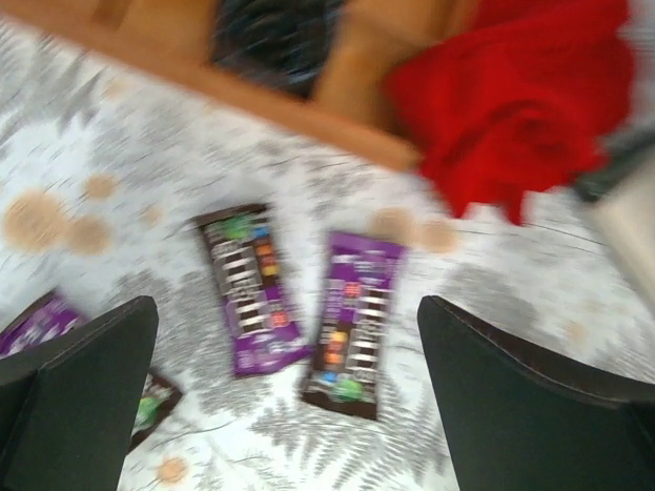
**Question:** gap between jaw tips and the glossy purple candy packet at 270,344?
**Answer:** 19.2 cm

